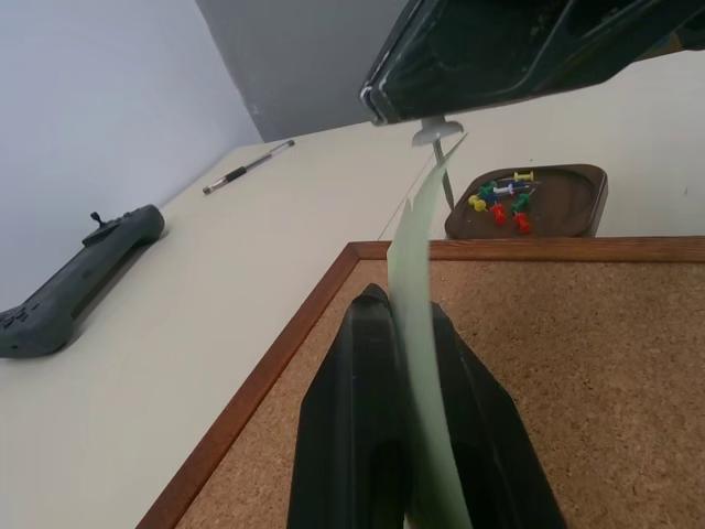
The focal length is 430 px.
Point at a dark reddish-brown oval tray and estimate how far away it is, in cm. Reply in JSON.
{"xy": [566, 204], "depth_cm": 26.4}
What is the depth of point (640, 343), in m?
0.169
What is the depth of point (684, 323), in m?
0.169
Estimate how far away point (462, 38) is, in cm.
6.1
